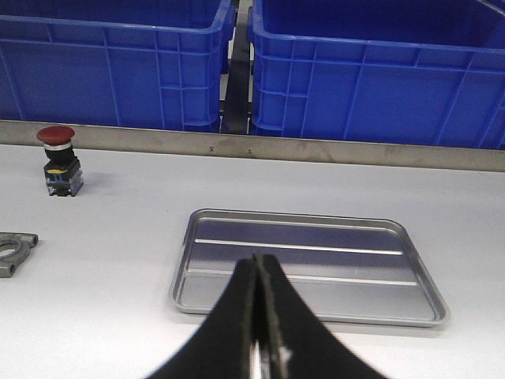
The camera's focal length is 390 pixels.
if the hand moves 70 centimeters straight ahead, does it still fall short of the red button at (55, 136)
no

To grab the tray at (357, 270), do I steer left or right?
right

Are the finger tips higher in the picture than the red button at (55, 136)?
no

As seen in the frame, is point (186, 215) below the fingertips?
no

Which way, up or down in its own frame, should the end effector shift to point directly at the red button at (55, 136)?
down

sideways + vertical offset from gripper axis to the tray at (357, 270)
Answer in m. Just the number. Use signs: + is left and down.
-0.099, 0.143

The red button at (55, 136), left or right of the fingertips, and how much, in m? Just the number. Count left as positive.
0.221

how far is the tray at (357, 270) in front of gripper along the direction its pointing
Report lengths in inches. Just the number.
8.9

